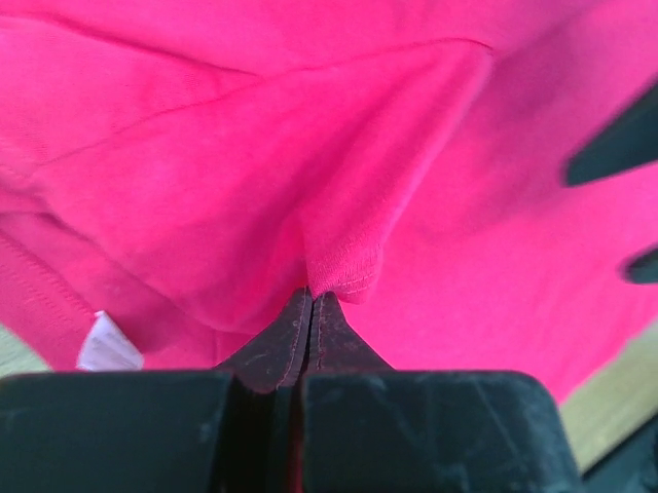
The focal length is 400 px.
the spot at pixel (474, 348) z distance from camera = 26.2 centimetres
farther item, the spot at pixel (414, 279) vs the spot at pixel (576, 172) = the spot at pixel (414, 279)
the spot at pixel (576, 172) to the spot at pixel (60, 357) dist = 21.8 centimetres
estimated depth of the spot at pixel (60, 357) = 16.0 centimetres
